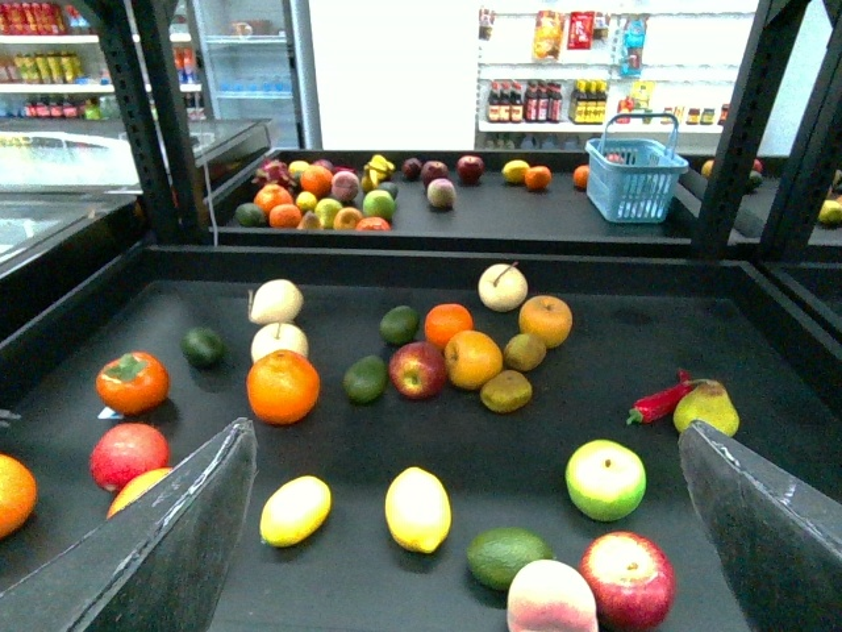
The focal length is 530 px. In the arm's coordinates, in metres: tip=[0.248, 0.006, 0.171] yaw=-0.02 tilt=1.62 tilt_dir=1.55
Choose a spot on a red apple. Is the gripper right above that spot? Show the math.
Red apple: at (629, 576)
Where the gripper would land: below the picture
Error right in the picture ≈ 0.165 m
Error up in the picture ≈ 0.225 m
Picture right, in the arm's axes = (cos(yaw), sin(yaw)) = (cos(-0.02), sin(-0.02)) = (1.000, -0.020)
Picture up, in the arm's axes = (-sin(yaw), cos(yaw)) = (0.020, 1.000)
Move = error right * picture right + error up * picture up = 0.165 * (1.000, -0.020) + 0.225 * (0.020, 1.000) = (0.170, 0.222) m
New position = tip + move = (0.248, 0.006) + (0.170, 0.222) = (0.418, 0.228) m
Distance to move = sqrt(0.170^2 + 0.222^2) = 0.280 m
Lined up (within 0.02 m)? 0.280 >= 0.02, so no
